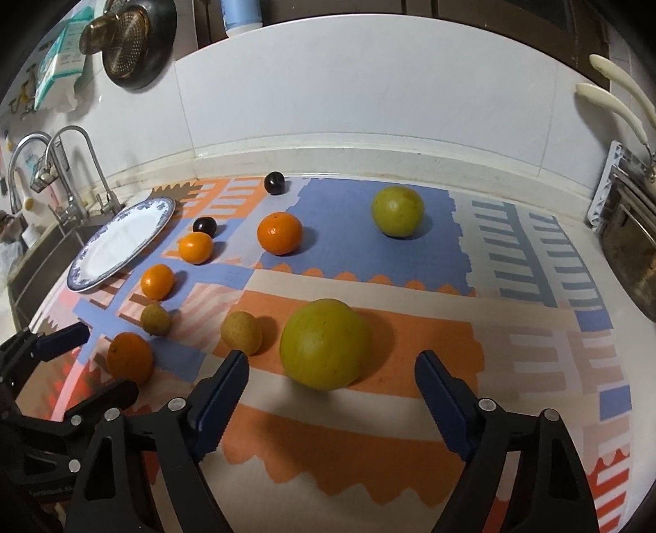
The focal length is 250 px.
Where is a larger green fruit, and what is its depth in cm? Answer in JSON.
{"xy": [397, 208], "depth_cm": 20.3}
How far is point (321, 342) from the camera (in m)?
0.12
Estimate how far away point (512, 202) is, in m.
0.28
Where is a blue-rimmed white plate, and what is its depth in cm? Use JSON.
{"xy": [117, 243], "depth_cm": 27.8}
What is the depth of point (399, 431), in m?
0.12
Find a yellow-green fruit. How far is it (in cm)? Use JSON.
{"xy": [326, 339], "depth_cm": 11.6}
